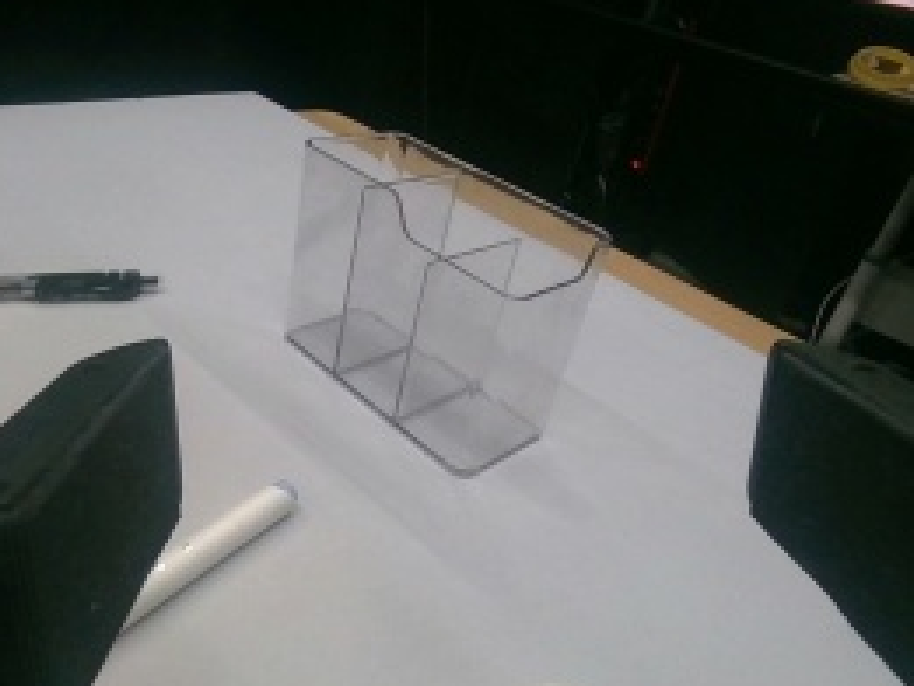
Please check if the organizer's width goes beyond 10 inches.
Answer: no
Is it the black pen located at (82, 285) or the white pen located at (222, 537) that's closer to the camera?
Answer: white pen
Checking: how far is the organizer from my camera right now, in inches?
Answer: 11
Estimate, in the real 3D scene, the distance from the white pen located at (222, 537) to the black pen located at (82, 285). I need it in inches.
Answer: 7
